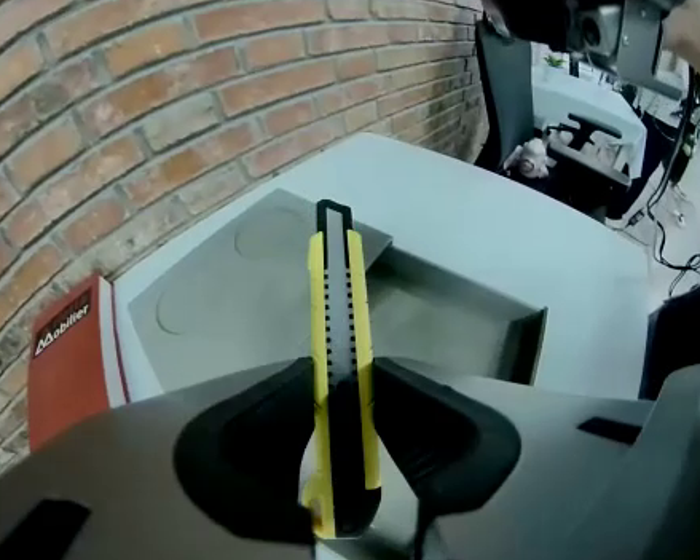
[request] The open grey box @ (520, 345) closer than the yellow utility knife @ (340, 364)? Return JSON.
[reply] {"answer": false}
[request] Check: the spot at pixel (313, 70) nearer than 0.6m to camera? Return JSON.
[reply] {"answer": true}
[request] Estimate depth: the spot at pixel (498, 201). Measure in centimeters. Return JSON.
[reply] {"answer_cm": 30.8}
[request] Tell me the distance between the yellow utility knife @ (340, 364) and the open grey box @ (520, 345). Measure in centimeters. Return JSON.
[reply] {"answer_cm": 17.8}
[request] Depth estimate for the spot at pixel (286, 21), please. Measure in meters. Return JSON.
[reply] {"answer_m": 0.237}
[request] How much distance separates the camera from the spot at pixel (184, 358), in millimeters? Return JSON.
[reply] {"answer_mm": 171}
